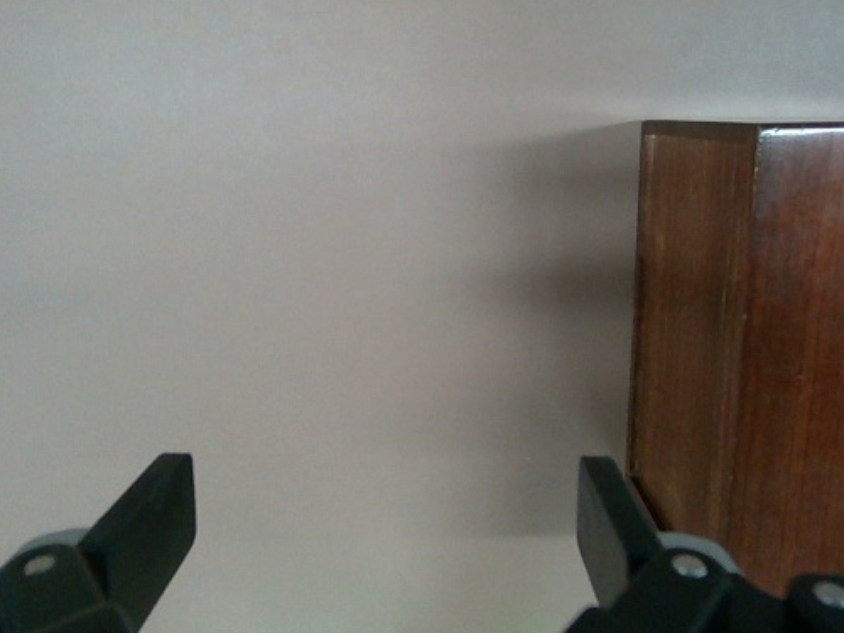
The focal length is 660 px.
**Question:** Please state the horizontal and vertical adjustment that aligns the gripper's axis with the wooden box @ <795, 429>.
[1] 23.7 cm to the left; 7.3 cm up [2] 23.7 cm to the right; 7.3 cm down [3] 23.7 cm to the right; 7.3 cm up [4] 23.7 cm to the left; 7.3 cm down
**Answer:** [2] 23.7 cm to the right; 7.3 cm down

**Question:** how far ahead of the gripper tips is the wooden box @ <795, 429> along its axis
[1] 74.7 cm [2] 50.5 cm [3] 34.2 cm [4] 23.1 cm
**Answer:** [4] 23.1 cm

